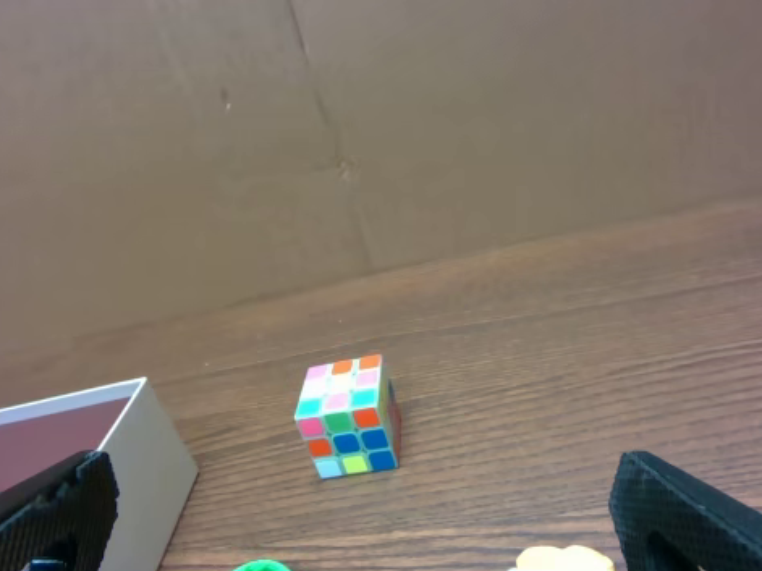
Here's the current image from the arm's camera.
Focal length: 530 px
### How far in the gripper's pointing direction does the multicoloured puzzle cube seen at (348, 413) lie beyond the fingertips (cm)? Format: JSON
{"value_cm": 19.7}

